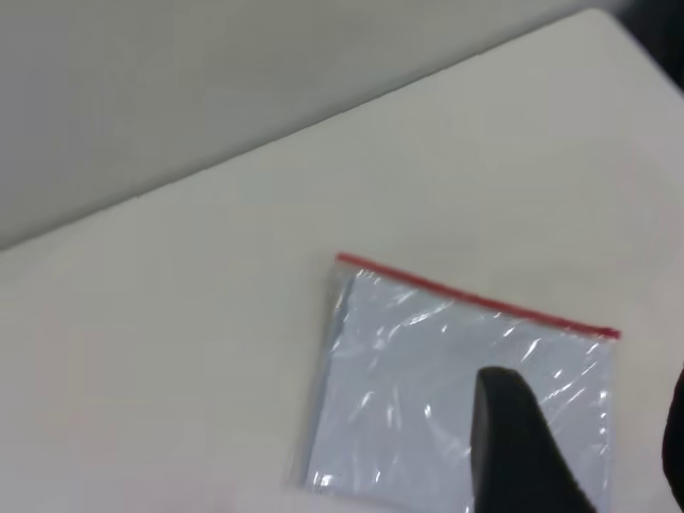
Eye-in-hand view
Length of the straight line joining pixel (596, 360) and the bag located at (417, 374)?

203 millimetres

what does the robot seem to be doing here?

It looks like the gripper is reaching for a plastic zip bag on the table.

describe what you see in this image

A clear plastic zip bag with a red strip along its top edge lies on a white surface, with black gripper fingers reaching in from the lower right.

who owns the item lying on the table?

Can't tell who owns it from a photo.

Checking: how far is pixel (185, 161) from my camera right now?

695 millimetres

I'd like the distance from the camera to pixel (596, 360).

709 millimetres

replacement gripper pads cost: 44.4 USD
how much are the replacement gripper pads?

They cost 44.4 USD.

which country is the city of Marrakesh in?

Morocco

